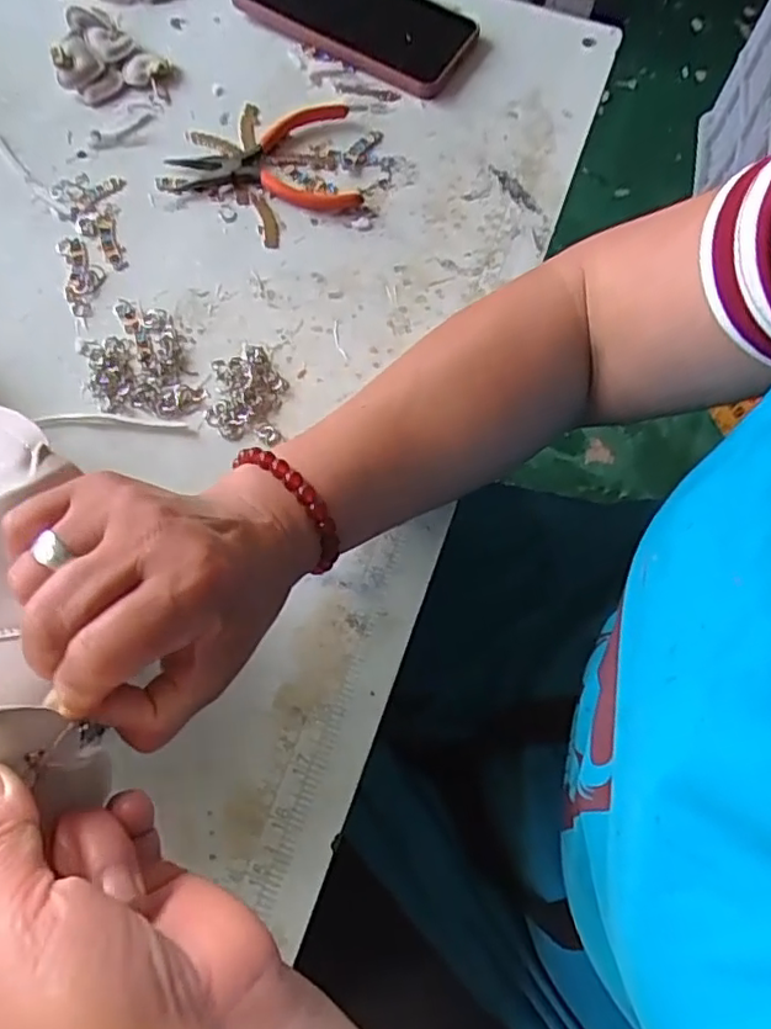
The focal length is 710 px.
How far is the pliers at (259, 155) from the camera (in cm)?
45.3
